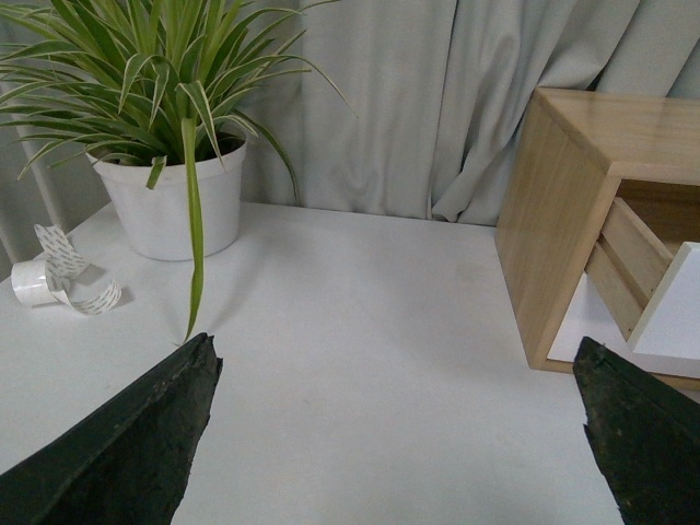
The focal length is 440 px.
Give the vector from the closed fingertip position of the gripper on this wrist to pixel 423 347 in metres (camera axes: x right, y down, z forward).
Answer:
(0.063, 0.060, 0.333)

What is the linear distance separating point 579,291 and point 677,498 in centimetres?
31.8

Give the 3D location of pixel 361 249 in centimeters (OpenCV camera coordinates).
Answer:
(1.5, -2.5, 58.2)

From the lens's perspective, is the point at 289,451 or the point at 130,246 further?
the point at 130,246

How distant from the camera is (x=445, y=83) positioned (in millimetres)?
518

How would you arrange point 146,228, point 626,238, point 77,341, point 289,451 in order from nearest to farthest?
point 626,238 < point 289,451 < point 77,341 < point 146,228

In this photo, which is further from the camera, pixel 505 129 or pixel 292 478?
pixel 505 129

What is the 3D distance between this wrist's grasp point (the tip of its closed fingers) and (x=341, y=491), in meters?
0.25

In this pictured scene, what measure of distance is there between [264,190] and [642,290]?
531mm

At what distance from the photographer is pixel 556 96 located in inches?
18.60

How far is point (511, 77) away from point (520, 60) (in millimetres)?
21

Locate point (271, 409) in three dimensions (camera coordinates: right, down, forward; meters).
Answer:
(-0.065, 0.118, 0.364)

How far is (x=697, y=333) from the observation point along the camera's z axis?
0.841ft

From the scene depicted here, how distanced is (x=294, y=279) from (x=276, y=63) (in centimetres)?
27.0

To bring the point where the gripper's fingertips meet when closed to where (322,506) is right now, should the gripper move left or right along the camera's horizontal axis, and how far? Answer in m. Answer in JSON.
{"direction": "left", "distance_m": 0.030}

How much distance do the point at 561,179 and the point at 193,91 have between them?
314 millimetres

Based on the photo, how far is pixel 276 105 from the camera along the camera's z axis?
59.5 centimetres

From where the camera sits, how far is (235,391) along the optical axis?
14.86 inches

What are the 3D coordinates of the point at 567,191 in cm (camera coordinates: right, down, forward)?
(18.5, -6.5, 37.0)

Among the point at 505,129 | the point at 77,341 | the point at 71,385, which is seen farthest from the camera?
the point at 505,129

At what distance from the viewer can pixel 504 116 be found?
0.53 m

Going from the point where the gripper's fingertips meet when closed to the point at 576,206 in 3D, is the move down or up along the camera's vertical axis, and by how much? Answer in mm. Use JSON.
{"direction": "up", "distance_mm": 68}

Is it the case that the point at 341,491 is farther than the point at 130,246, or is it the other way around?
the point at 130,246

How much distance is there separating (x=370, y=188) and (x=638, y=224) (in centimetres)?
40.5

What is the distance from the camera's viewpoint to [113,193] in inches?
18.70

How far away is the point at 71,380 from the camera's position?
0.37m

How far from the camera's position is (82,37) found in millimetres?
377
